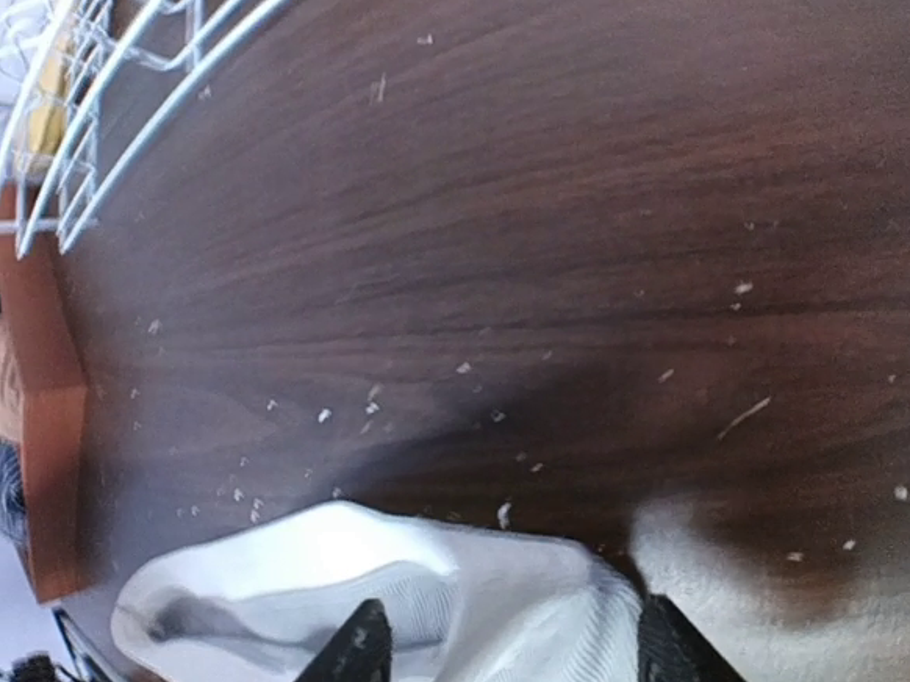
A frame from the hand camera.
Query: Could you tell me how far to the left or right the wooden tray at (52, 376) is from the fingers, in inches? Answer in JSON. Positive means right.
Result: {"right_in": -12.3}
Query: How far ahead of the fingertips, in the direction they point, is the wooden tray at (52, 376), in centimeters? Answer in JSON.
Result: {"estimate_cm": 17.7}
